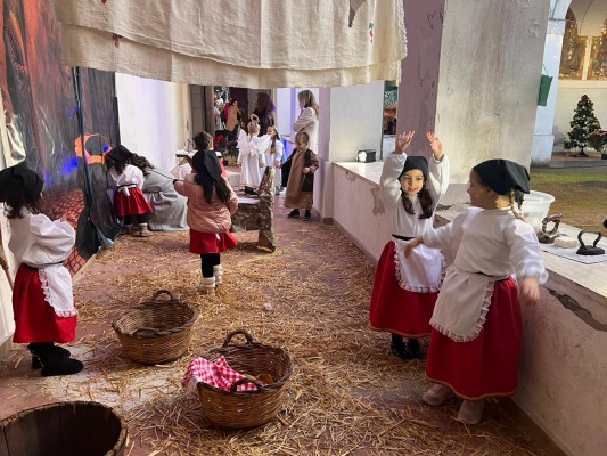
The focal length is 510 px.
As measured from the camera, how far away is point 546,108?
16093mm

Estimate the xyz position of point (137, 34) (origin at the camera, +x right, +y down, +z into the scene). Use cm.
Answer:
(-69, -81, 211)

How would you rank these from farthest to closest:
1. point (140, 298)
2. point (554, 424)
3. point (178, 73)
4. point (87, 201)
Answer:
point (87, 201) → point (140, 298) → point (554, 424) → point (178, 73)

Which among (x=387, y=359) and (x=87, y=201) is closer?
(x=387, y=359)

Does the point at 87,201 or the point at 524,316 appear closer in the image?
the point at 524,316

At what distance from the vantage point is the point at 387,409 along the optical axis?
3151 mm

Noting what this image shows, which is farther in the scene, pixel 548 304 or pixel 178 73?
pixel 548 304

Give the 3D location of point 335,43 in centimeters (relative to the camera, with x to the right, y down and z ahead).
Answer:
(16, -91, 251)

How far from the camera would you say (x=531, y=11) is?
386 cm

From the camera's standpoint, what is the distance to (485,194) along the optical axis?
2750mm

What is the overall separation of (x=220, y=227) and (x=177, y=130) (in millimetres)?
9188

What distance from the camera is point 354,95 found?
7870 millimetres

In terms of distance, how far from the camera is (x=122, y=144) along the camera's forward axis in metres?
7.78

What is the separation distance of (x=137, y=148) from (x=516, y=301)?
23.9 feet

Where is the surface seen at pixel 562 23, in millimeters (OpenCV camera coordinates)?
(7608, -6017, 14959)

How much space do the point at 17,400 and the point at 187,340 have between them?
1.13 metres

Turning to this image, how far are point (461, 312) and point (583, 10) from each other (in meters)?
20.3

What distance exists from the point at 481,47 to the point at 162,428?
349cm

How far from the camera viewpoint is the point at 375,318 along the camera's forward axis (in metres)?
3.73

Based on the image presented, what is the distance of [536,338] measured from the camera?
286 centimetres

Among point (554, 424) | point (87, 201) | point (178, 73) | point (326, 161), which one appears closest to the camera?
point (178, 73)

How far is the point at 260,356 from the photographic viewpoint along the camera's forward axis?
334cm

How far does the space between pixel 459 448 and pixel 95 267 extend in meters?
4.68
